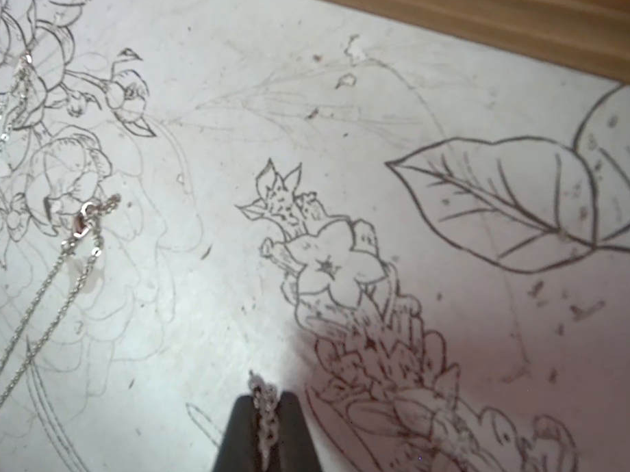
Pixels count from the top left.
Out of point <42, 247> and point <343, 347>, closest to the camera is point <343, 347>.
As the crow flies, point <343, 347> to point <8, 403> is 10.6 cm.
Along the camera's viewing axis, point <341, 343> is 11.2 cm out.
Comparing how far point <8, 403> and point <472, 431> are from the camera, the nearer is point <472, 431>.
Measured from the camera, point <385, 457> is 11.1 cm away.
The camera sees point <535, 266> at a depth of 10.0 cm.
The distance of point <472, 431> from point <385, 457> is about 1.9 cm.
